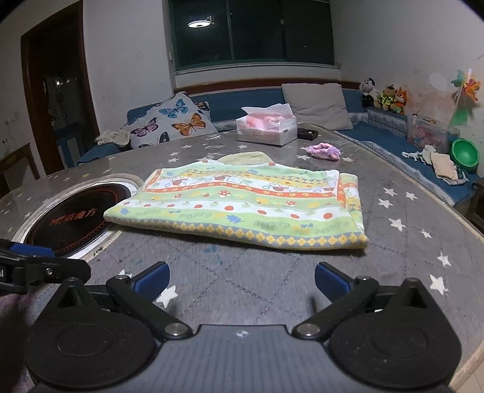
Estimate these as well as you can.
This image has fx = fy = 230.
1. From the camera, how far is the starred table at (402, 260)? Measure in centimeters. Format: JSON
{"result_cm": 17.9}
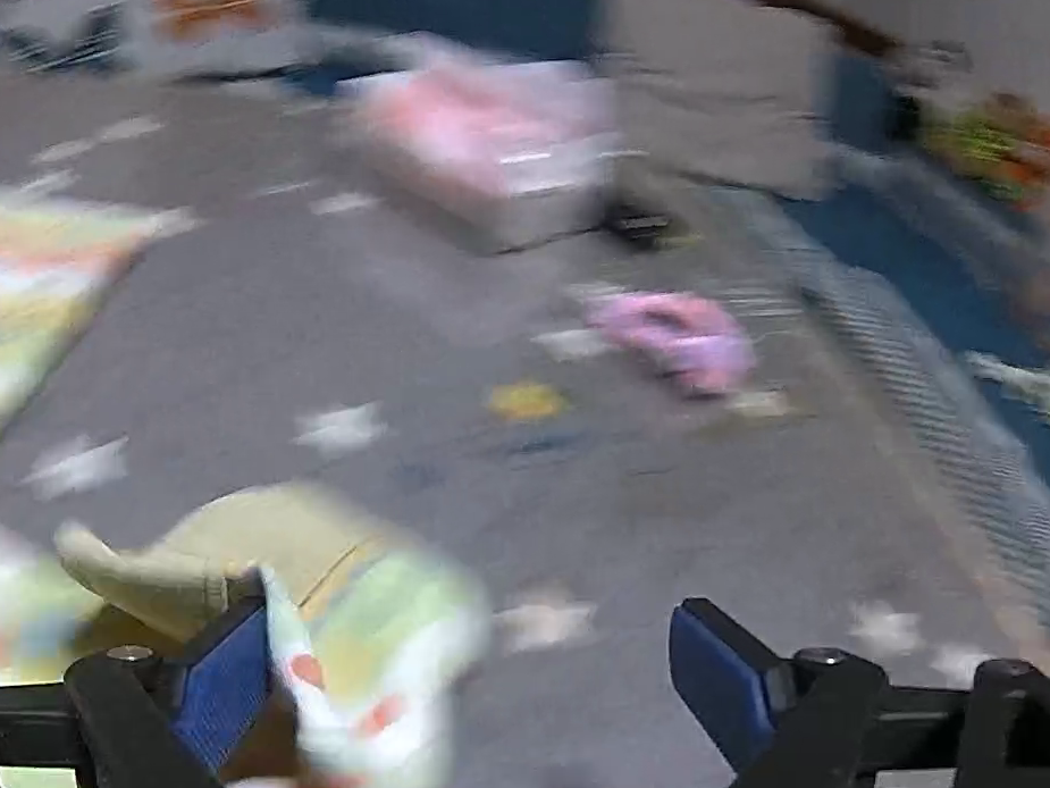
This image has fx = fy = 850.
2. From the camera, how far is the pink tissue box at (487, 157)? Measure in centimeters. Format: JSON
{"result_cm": 40.8}
